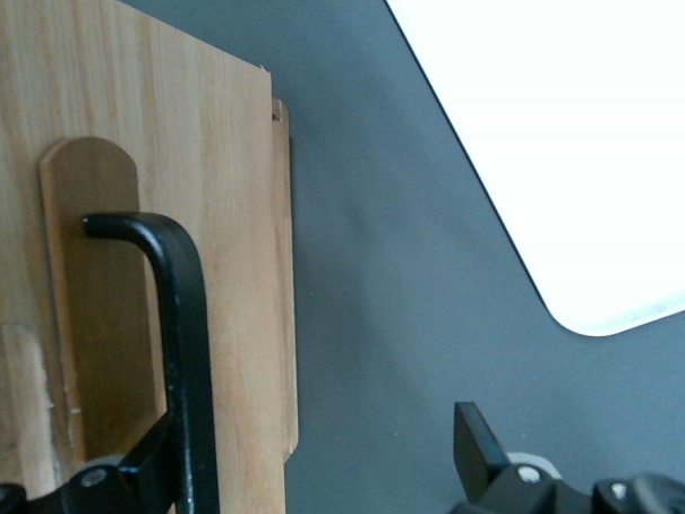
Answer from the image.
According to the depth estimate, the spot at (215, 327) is 18.7 centimetres from the camera.
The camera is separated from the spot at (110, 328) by 13.8 centimetres.
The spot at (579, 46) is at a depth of 30.8 centimetres.
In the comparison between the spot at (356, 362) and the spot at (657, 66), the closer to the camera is the spot at (657, 66).
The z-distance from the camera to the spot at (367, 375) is 41.9 centimetres.
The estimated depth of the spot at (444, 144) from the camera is 35.6 centimetres.
